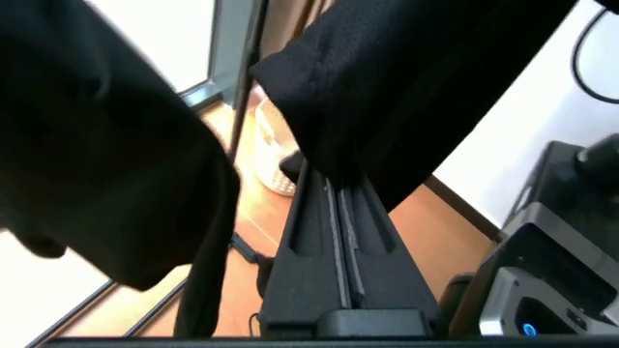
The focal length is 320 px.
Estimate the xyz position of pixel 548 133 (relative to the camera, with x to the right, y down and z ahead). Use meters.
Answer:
(0.955, -0.160, 1.216)

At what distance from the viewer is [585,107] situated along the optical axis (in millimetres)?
1099

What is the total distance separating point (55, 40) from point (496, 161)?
159.9 cm

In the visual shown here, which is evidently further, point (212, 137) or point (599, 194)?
point (599, 194)

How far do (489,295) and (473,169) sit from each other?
1264 millimetres

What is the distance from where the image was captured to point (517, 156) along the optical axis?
4.389 ft

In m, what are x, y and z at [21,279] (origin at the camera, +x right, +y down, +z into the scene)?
(-0.867, 0.323, 0.960)

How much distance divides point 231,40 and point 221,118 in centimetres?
37.4

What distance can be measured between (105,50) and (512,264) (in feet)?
1.70

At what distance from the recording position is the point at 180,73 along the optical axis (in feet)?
4.68

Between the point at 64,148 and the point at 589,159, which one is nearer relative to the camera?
the point at 64,148

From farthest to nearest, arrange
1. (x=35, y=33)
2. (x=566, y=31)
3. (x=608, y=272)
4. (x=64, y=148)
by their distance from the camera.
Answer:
1. (x=566, y=31)
2. (x=608, y=272)
3. (x=64, y=148)
4. (x=35, y=33)

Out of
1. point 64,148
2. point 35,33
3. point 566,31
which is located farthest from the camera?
point 566,31

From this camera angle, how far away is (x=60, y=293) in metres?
0.97

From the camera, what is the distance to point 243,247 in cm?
120.7

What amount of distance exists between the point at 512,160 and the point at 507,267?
1.14 metres

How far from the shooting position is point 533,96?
1.18 m

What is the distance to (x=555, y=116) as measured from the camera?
1.17m

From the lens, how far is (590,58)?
3.338 ft

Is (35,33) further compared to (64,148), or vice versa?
(64,148)

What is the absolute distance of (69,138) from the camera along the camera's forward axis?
206 mm

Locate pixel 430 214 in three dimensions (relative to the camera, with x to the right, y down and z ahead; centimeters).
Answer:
(64.4, 20.2, 160.5)

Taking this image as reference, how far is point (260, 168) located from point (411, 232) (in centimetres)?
78.5
